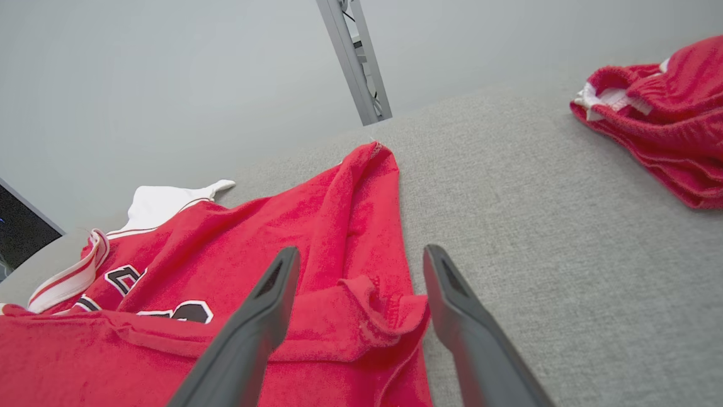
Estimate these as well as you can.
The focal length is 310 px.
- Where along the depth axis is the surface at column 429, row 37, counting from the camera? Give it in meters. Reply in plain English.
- The surface at column 429, row 37 is at a depth of 0.596 meters.
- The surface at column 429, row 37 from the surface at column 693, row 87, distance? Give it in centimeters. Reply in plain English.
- The Euclidean distance from the surface at column 429, row 37 to the surface at column 693, row 87 measures 48.6 centimeters.
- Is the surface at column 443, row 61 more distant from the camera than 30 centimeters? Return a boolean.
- True
